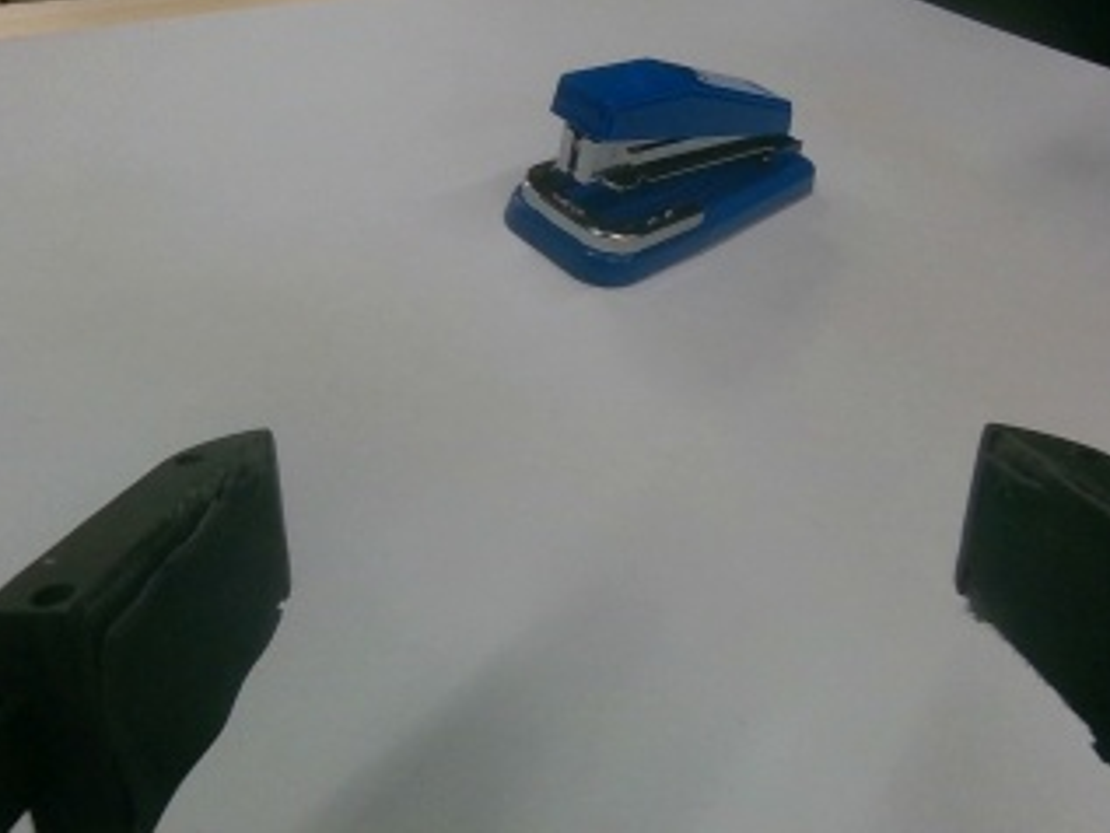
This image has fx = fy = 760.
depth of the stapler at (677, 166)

~26.7 cm.

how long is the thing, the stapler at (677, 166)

~10.8 cm.

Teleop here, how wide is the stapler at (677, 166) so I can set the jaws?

~6.8 cm.

